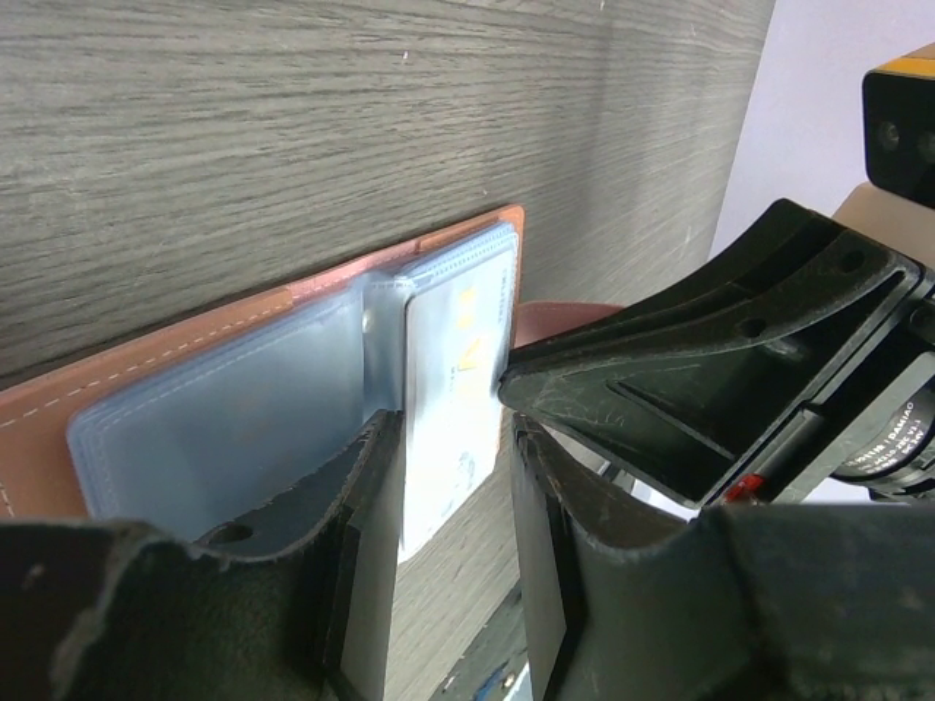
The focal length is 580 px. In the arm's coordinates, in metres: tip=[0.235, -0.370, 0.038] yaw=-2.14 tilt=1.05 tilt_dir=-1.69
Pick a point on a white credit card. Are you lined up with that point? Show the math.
White credit card: pixel (459, 320)
Where the gripper would land if lowered straight down: (416, 408)
Gap right in the picture ≈ 0.020 m
Gap up in the picture ≈ 0.019 m
Picture right, in the arm's axes = (cos(yaw), sin(yaw)) = (cos(-2.14), sin(-2.14)) = (-0.539, -0.842)
Picture up, in the arm's axes = (-sin(yaw), cos(yaw)) = (0.842, -0.539)
Move = gap right × picture right + gap up × picture up = 0.020 × (-0.539, -0.842) + 0.019 × (0.842, -0.539) = (0.005, -0.027) m
New position = tip + move = (0.235, -0.370) + (0.005, -0.027) = (0.240, -0.397) m
Distance to move = √(0.005² + (-0.027)²) = 0.027 m
Lined up (within 0.02 m)? 0.027 ≥ 0.02, so no
